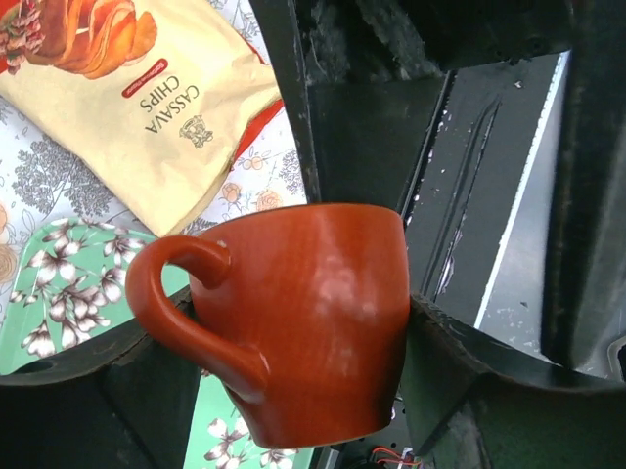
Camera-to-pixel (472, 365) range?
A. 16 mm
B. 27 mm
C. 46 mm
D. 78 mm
D.
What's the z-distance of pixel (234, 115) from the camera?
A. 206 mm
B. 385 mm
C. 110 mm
B.
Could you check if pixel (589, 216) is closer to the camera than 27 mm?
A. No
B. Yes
A.
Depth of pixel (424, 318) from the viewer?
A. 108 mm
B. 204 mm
A.
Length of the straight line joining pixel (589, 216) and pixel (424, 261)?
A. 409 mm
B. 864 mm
A.
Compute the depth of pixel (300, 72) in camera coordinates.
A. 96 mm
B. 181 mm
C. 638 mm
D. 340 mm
A.
